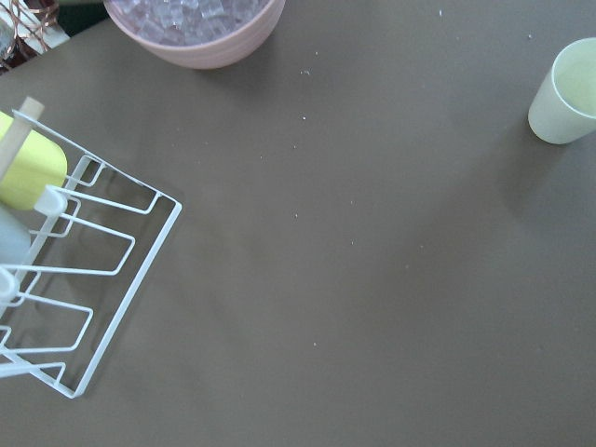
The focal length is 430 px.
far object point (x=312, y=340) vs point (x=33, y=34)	Point (x=33, y=34)
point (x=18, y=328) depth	0.474 meters
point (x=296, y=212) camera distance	0.464 meters
